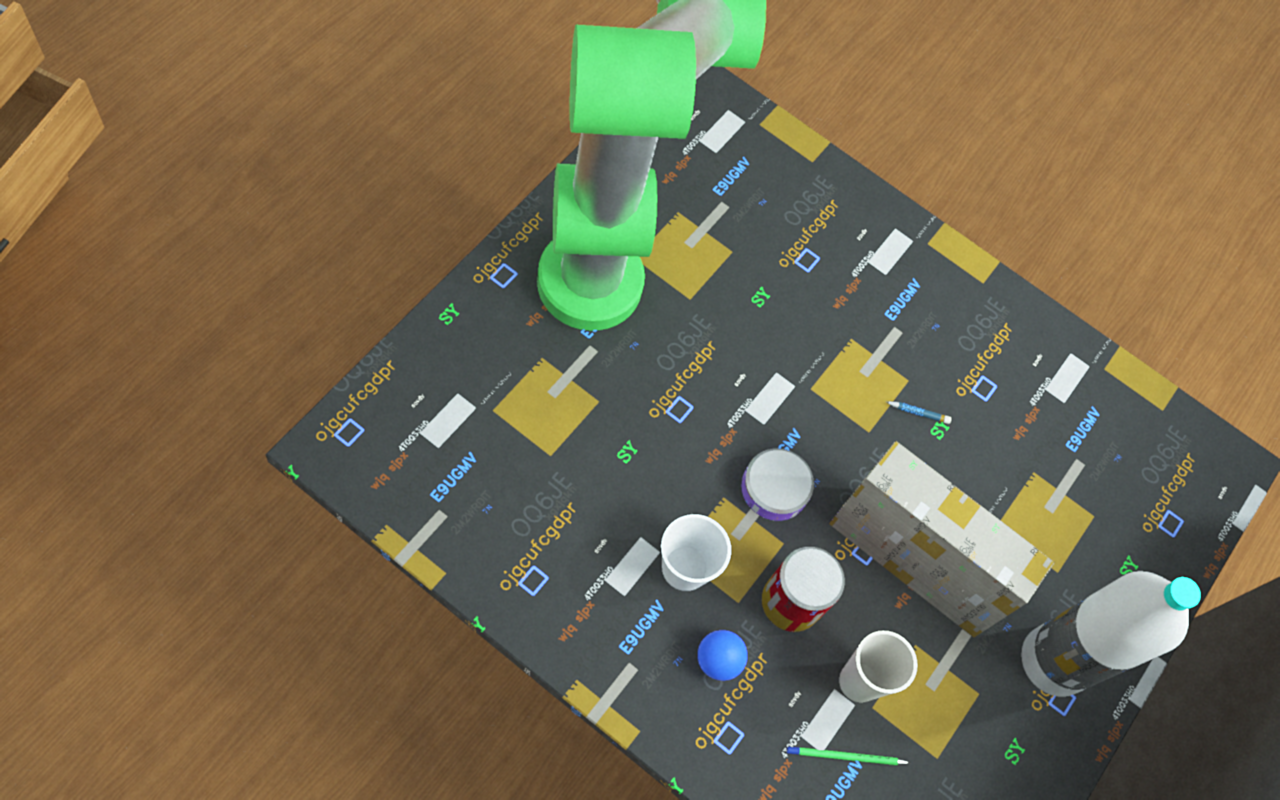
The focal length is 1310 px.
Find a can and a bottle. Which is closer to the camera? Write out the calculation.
Can: pixel (777, 484), depth ≈ 159.4 cm
Bottle: pixel (1109, 632), depth ≈ 137.4 cm
Compare the depths: 137.4 < 159.4
Closer to the camera: bottle
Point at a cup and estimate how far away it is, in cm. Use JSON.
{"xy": [694, 552], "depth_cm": 157.8}
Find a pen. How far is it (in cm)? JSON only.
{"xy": [921, 412], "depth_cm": 168.8}
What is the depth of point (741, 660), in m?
1.488
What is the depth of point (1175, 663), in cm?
209.3
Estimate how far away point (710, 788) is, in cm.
147.3
